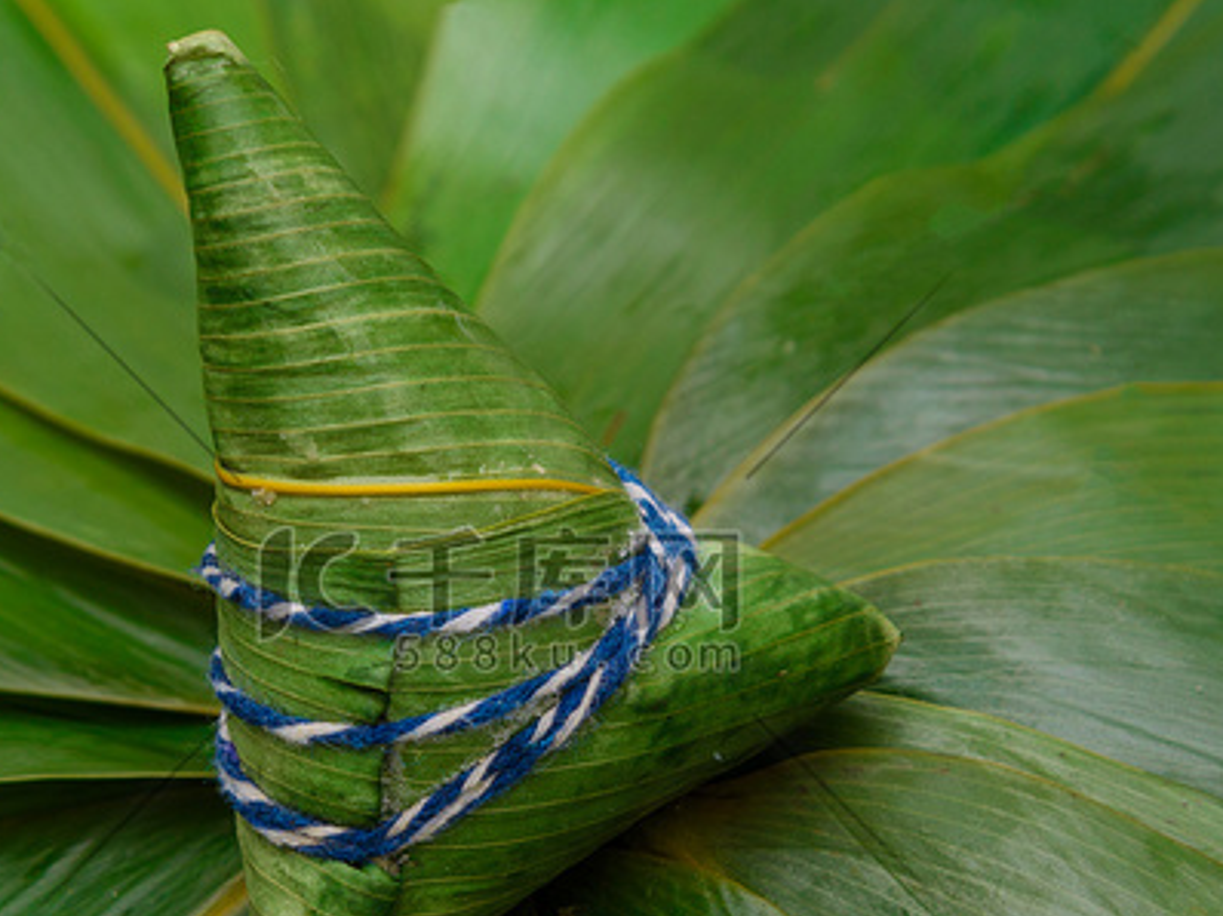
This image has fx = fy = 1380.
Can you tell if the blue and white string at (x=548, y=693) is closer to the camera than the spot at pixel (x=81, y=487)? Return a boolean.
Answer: True
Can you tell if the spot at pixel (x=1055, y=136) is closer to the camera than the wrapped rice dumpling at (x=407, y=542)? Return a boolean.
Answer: False
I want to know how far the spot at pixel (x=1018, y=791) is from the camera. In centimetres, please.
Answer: About 15.9 cm.
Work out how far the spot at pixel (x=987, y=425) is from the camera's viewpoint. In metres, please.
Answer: About 0.194 m.
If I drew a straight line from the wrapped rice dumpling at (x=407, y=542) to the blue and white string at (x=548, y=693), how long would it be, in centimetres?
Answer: About 2.2 cm.
